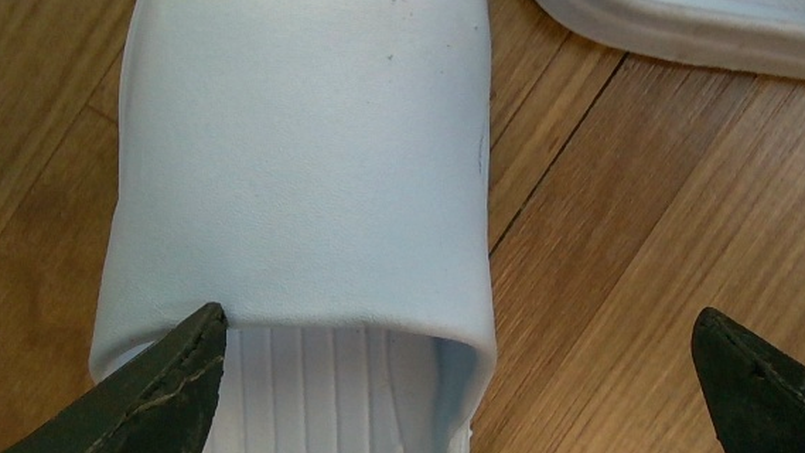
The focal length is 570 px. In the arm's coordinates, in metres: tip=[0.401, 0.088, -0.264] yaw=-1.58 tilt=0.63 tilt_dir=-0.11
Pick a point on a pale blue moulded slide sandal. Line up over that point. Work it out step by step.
Pale blue moulded slide sandal: at (304, 79)
Going straight down, the gripper lands at: (446, 314)
Gap right in the image: about -0.030 m
Gap up in the image: about 0.050 m
Image right, in the arm's axes = (cos(yaw), sin(yaw)) = (cos(-1.58), sin(-1.58)) = (-0.009, -1.000)
Image up, in the arm's axes = (-sin(yaw), cos(yaw)) = (1.000, -0.009)
Move = gap right * image right + gap up * image up = -0.030 * (-0.009, -1.000) + 0.050 * (1.000, -0.009) = (0.050, 0.030) m
Goal = tip + move = (0.401, 0.088) + (0.050, 0.030) = (0.451, 0.118) m
Length of the move = sqrt(0.050^2 + 0.030^2) = 0.058 m
Lined up to begin with (within 0.02 m)? 0.058 >= 0.02, so no
